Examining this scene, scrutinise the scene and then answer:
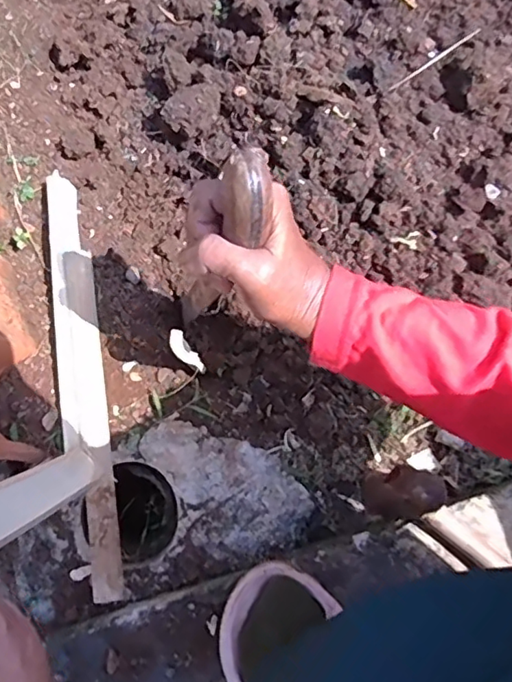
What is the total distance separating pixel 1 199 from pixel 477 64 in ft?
1.806

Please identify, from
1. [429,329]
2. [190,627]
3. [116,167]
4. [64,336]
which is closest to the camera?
[429,329]

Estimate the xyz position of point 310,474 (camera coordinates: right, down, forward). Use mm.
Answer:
(45, 126, 577)

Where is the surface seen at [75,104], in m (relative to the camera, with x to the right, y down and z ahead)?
(-0.229, -0.299, 0.632)

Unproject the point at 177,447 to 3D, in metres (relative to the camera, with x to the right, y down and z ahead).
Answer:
(-0.082, 0.100, 0.542)

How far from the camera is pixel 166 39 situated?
2.111 ft

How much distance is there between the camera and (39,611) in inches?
19.96

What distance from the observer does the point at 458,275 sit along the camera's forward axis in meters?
0.614

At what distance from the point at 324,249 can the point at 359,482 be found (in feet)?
0.772

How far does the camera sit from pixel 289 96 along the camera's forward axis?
0.590 metres

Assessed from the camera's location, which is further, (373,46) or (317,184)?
(373,46)

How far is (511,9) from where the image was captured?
2.393ft

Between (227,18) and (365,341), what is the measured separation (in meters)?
0.499

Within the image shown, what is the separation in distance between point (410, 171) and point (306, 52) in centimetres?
17.9

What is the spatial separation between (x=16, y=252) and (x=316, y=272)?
0.377 meters

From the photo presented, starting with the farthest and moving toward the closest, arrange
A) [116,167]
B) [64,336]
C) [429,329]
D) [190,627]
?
[116,167]
[64,336]
[190,627]
[429,329]

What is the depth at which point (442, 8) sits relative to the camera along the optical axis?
2.257ft

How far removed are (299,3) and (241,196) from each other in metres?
0.443

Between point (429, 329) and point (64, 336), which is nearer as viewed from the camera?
point (429, 329)

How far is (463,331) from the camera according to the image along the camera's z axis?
0.364 m

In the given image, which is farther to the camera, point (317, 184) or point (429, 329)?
point (317, 184)

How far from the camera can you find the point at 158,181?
2.046 feet

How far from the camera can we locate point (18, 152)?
604mm
